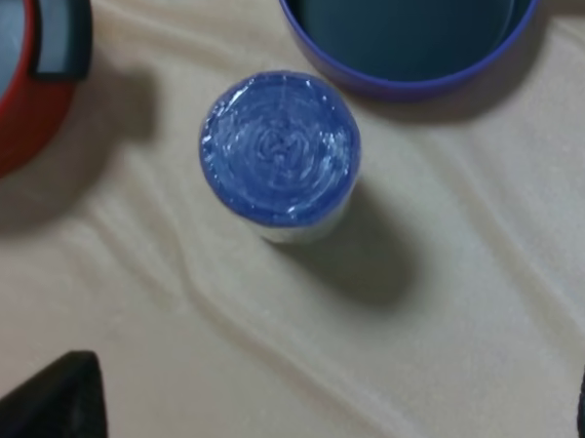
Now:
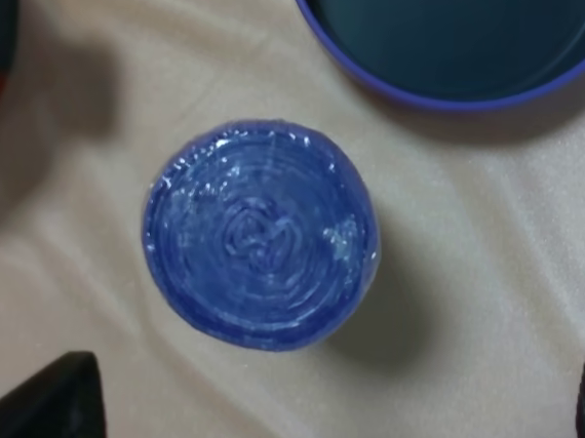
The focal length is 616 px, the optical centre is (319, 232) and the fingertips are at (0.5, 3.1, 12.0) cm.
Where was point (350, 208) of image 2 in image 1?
[339, 122]
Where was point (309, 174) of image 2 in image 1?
[310, 102]
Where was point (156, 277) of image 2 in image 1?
[211, 180]
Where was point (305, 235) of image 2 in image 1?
[310, 142]
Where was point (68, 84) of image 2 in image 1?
[119, 101]
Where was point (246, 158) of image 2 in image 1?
[268, 94]
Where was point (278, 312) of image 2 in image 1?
[296, 197]
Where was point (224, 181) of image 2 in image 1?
[254, 110]
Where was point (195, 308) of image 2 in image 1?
[238, 199]
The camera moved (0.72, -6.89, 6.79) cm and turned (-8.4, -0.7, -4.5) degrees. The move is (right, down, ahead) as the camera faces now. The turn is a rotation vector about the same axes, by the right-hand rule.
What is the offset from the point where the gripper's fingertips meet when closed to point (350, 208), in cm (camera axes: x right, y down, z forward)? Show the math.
Match in image 1: (339, 122)
Lens distortion: small
Corrected for the turn = (339, 122) rotated by (8.4, 0.7, 4.5) degrees = (360, 28)
Parallax in y = 28 - 208 = -180 px
Pixels from centre = 28 - 232 = -204 px
Depth = (focal length · move down - pixels from centre · move ahead) / parallax = (616 · (-6.89) - (-204) · 6.79) / (-180) = (-4244.24 - (-1385.16)) / (-180) = -2859.08 / (-180) = 15.9 cm
Right of the camera = (x - centre x) · depth / focal length = (350 - 319) · 15.9 / 616 = 0.8 cm
Down from the camera = (y - centre y) · depth / focal length = (208 - 232) · 15.9 / 616 = -0.6 cm
Offset = (right, down, depth) - fingertips = (0.8, -0.6, 15.9) - (0.5, 3.1, 12.0) = (0.3, -3.7, 3.9) cm
Would the fingertips close on that exact spot? no
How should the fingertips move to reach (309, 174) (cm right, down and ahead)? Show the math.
Match in image 1: (310, 102)
Lens distortion: small
Corrected for the turn = (310, 102) rotated by (8.4, 0.7, 4.5) degrees = (332, 4)
Parallax in y = 4 - 174 = -170 px
Pixels from centre = 4 - 232 = -228 px
Depth = (focal length · move down - pixels from centre · move ahead) / parallax = (616 · (-6.89) - (-228) · 6.79) / (-170) = (-4244.24 - (-1548.12)) / (-170) = -2696.12 / (-170) = 15.9 cm
Right of the camera = (x - centre x) · depth / focal length = (309 - 319) · 15.9 / 616 = -0.3 cm
Down from the camera = (y - centre y) · depth / focal length = (174 - 232) · 15.9 / 616 = -1.5 cm
Offset = (right, down, depth) - fingertips = (-0.3, -1.5, 15.9) - (0.5, 3.1, 12.0) = (-0.8, -4.6, 3.9) cm
Would the fingertips close on that exact spot? no
